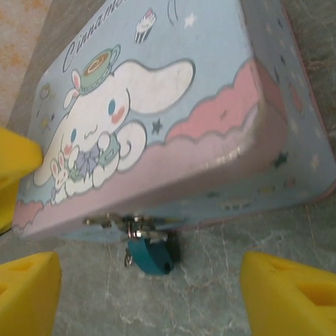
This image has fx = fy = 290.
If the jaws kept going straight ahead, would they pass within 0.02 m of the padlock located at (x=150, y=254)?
No
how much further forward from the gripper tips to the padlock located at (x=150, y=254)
0.048 m
